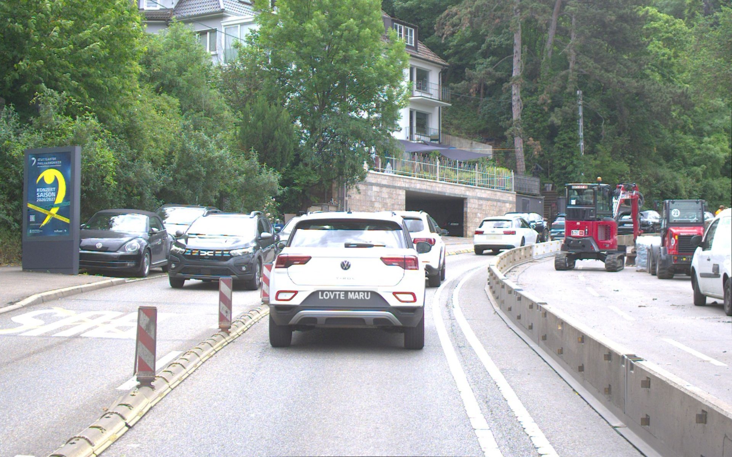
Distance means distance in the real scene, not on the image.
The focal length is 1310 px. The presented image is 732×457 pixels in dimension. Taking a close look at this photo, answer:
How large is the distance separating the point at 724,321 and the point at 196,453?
13.3 metres

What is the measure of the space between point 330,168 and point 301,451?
1934 inches

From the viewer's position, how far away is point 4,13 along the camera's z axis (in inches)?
1265

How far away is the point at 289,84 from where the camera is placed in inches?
2310

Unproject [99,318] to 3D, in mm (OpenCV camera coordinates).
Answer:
(-3658, 1305, 18091)

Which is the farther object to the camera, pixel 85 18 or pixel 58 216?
pixel 85 18

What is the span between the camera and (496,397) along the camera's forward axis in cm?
1112

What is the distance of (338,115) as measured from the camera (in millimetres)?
59048

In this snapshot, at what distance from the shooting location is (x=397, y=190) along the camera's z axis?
211 feet

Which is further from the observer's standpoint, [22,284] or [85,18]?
[85,18]

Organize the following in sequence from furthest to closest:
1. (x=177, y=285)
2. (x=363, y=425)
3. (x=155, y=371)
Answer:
(x=177, y=285) > (x=155, y=371) > (x=363, y=425)

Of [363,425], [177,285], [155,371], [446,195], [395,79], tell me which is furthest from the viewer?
[446,195]

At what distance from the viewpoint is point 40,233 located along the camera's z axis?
2731cm

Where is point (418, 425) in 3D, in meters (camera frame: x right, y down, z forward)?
(0.40, 1.48, 9.64)

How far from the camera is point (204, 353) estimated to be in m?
13.1

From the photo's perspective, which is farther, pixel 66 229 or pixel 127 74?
pixel 127 74

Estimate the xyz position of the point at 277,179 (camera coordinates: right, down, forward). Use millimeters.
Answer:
(-3148, -1610, 47706)

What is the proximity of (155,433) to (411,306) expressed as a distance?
16.6 feet

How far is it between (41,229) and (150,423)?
1862cm

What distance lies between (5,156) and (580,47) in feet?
176

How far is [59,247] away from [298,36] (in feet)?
104

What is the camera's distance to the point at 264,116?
5116 centimetres

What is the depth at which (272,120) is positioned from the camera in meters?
50.2
